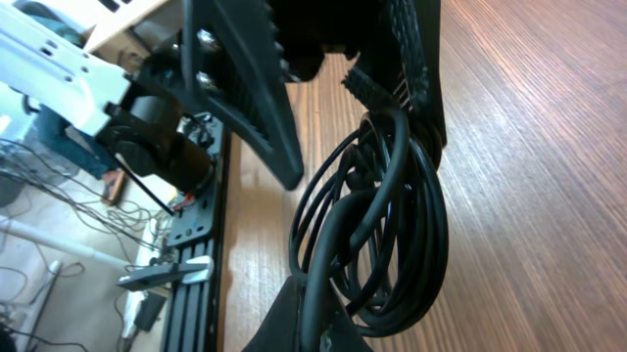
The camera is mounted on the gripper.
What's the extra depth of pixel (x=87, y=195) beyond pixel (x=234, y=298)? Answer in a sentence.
The depth gap between pixel (x=234, y=298) and the farther pixel (x=87, y=195) is 180.9 cm.

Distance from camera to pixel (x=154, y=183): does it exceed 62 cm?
No

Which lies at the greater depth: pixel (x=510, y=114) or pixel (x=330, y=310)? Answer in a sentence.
Of pixel (x=510, y=114) and pixel (x=330, y=310), the one sitting further away is pixel (x=510, y=114).

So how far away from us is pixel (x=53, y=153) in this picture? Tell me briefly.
The camera's distance to pixel (x=53, y=153) comes out to 215.0 cm.

